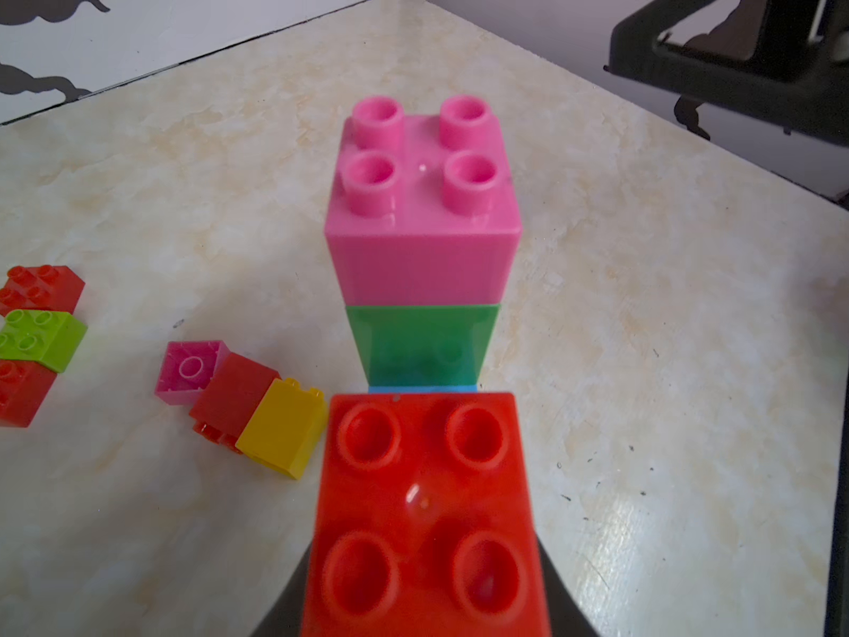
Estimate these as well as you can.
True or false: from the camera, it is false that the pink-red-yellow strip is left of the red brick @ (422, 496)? false
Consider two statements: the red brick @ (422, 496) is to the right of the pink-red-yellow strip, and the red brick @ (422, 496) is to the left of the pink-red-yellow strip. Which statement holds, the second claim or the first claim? the first claim
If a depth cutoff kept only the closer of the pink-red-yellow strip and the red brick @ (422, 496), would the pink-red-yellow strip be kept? no
